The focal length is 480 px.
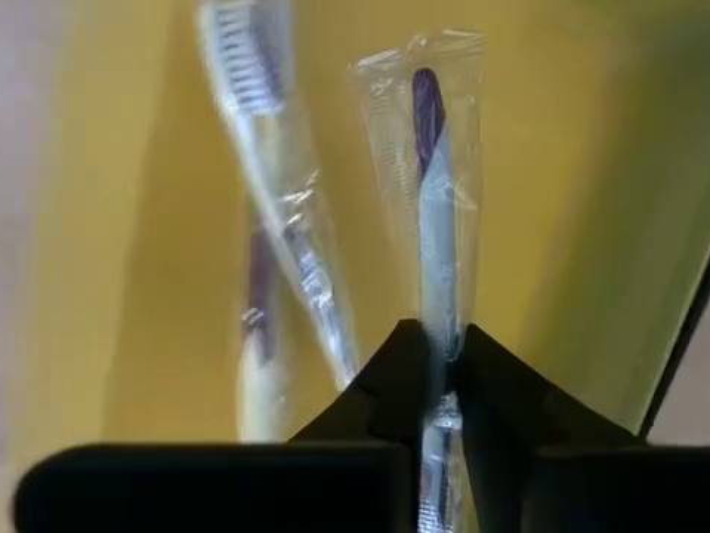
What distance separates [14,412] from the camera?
0.597 ft

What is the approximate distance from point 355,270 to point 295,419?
67 millimetres

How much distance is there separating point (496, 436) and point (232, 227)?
0.136m

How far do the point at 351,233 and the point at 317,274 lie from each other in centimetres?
2.2

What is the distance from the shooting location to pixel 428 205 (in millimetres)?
110

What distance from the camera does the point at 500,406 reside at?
2.82 inches

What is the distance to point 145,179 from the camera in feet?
0.571

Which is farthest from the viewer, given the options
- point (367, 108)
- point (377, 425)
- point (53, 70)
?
point (367, 108)

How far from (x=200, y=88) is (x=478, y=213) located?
0.121 meters

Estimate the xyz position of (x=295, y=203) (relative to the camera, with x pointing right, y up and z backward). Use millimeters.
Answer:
(-23, 24, -190)

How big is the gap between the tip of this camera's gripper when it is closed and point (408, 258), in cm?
10.4

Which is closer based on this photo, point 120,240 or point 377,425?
point 377,425

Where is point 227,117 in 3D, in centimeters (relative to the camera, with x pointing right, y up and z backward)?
(-4.5, 5.3, -17.5)

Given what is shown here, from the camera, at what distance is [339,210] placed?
197mm

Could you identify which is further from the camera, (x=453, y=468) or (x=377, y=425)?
(x=453, y=468)

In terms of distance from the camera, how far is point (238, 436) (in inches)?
8.01

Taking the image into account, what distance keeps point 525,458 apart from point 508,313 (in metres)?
0.170

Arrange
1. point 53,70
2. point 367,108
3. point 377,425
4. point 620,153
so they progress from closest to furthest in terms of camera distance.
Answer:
point 377,425
point 53,70
point 367,108
point 620,153

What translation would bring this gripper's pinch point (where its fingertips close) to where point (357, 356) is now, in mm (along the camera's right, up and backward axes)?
(-19, -17, -94)

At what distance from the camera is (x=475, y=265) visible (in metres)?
0.214

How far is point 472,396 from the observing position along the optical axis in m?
0.086

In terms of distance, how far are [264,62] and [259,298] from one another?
0.087 meters

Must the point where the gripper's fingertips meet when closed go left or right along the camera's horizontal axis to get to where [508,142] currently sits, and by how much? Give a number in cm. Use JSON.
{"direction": "right", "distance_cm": 4.7}

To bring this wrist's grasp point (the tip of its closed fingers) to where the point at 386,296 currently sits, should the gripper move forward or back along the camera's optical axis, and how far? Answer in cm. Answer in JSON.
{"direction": "forward", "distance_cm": 10.2}

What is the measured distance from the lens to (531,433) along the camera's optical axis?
6.2cm

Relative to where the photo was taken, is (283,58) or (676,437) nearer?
(283,58)

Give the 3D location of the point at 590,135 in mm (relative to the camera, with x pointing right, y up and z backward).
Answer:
(109, 61, -213)
